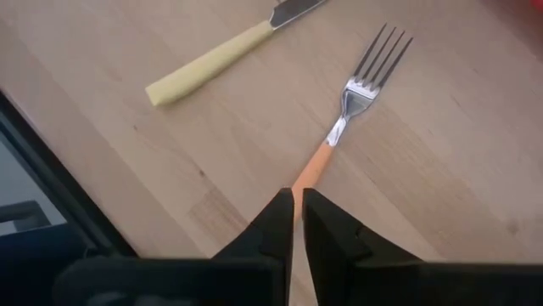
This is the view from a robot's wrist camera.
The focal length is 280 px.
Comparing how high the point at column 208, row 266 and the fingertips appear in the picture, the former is lower.
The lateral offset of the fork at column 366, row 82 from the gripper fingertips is 0.061 meters right.
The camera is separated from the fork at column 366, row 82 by 0.204 meters.
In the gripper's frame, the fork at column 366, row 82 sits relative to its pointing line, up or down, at 0.033 meters up.
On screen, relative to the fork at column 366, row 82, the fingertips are lower.
